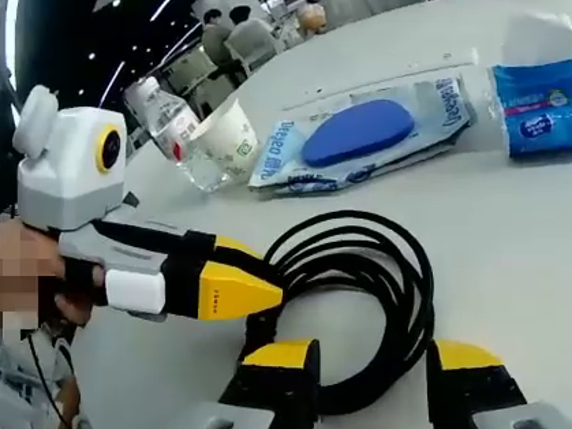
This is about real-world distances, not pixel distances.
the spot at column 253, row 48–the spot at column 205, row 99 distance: 65.9 inches
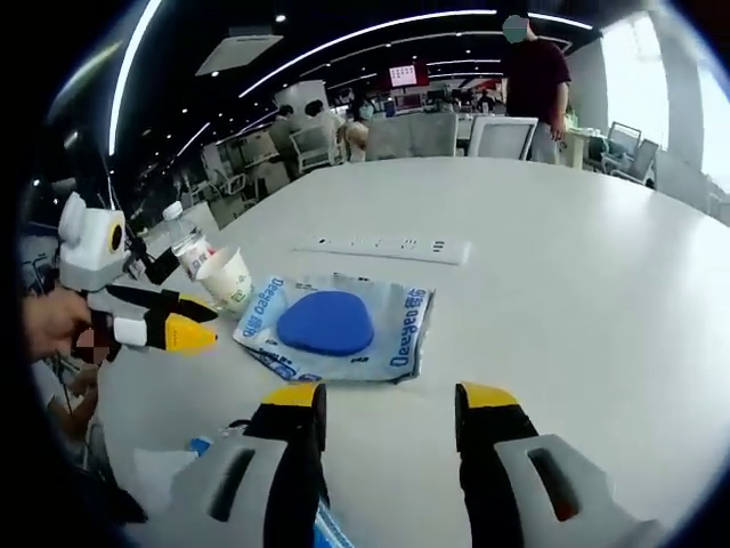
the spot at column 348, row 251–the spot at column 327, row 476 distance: 12.0 inches
